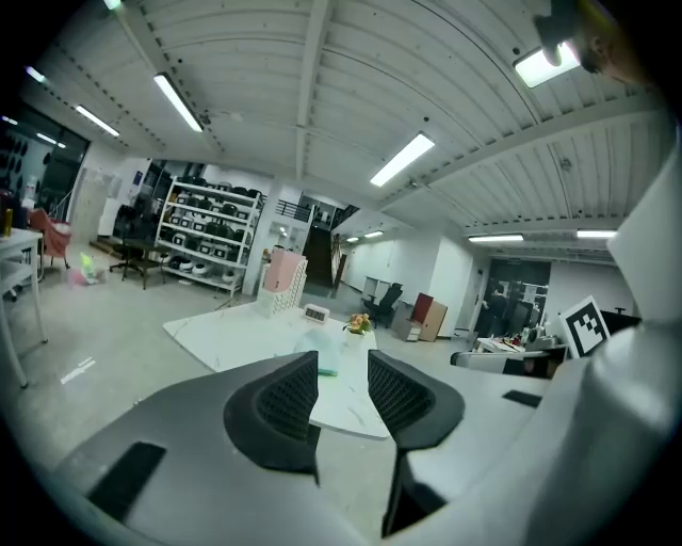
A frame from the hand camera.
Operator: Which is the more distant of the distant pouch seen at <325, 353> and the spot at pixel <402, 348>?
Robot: The spot at pixel <402, 348>
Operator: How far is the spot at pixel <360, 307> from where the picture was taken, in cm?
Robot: 418.4 centimeters
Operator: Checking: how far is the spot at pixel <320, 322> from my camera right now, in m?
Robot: 0.818 meters
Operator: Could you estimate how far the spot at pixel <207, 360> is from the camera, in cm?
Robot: 29.8 centimeters
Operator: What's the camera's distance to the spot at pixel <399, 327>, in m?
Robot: 3.194 meters
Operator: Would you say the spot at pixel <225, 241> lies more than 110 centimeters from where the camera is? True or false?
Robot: True
